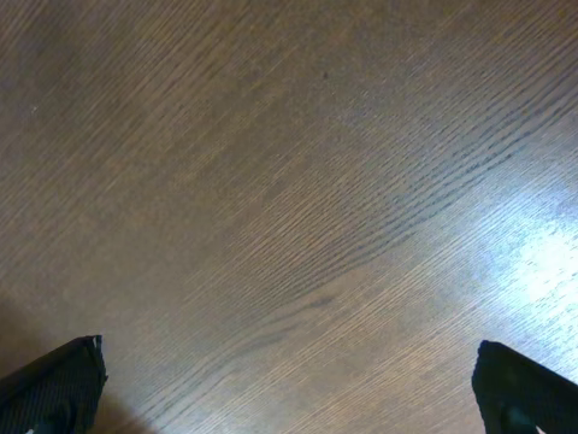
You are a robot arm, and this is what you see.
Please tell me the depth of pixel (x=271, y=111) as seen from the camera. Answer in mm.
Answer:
250 mm
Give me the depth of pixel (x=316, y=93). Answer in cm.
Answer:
24.5 cm
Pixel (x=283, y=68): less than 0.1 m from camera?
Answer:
no
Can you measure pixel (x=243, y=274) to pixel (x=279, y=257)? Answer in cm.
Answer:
3.0 cm
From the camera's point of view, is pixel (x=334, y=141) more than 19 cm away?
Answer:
yes
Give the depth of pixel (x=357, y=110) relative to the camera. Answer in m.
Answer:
0.246 m
